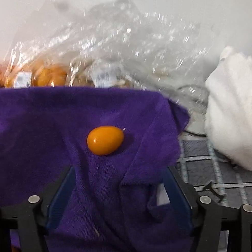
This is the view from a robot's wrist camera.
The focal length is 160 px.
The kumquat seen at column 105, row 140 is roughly 4.1cm across.
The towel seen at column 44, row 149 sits 18.2cm from the camera.
